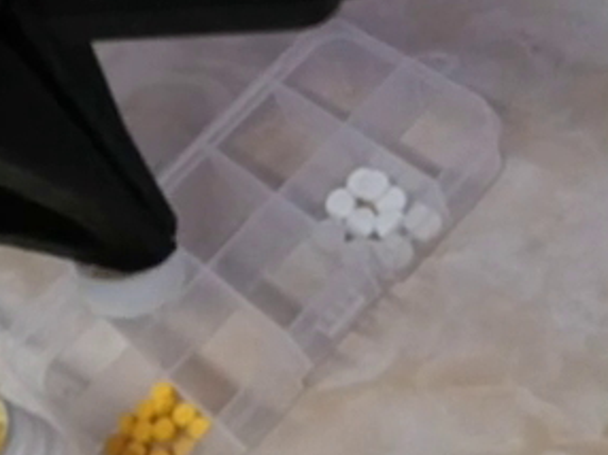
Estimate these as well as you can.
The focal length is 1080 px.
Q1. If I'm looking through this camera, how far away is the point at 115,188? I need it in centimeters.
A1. The camera is 22.5 centimeters from the point at 115,188.

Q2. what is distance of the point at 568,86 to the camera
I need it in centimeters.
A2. The camera is 28.1 centimeters from the point at 568,86.

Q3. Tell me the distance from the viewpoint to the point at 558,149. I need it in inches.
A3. It's 10.7 inches away.

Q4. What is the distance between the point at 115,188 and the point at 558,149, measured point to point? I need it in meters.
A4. Best guess: 0.114 meters.

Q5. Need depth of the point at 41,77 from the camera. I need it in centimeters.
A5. Estimated at 20.7 centimeters.

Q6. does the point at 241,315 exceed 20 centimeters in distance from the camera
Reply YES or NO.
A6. YES

